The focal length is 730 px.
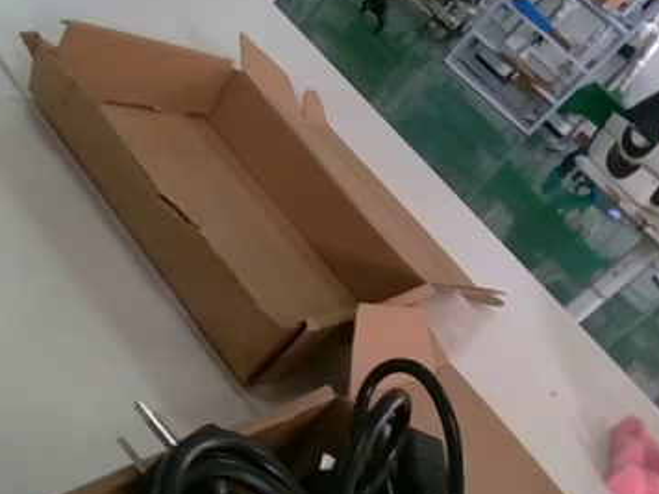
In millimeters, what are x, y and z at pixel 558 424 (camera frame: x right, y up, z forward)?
(193, -151, 619)

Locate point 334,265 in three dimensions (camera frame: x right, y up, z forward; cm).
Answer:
(0.3, -1.4, 55.2)

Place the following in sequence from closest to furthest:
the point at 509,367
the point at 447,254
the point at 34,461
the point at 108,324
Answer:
the point at 34,461
the point at 108,324
the point at 509,367
the point at 447,254

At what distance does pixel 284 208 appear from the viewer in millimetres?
571

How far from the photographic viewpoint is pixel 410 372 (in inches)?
12.51

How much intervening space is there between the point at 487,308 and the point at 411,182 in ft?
0.69

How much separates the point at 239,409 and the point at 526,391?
336 millimetres

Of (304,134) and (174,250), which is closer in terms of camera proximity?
(174,250)

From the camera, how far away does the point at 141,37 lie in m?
0.50

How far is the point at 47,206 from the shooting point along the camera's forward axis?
39.2 centimetres

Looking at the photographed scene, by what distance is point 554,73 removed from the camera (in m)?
6.46

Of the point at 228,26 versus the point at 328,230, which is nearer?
the point at 328,230

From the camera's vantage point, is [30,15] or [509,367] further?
[509,367]

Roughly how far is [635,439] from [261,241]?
0.38m

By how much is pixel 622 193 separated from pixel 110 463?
191.9cm

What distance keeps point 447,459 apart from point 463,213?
615 millimetres

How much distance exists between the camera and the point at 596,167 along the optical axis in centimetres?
206.7

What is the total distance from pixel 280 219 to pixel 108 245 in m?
0.18

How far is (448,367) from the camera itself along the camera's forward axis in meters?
0.56

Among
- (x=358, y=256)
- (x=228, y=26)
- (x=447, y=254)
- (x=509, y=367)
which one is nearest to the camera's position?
(x=358, y=256)

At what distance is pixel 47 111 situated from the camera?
17.39 inches

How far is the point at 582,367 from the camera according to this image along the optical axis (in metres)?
0.77

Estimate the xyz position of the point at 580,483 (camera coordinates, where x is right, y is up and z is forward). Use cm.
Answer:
(19.3, -18.3, 56.4)
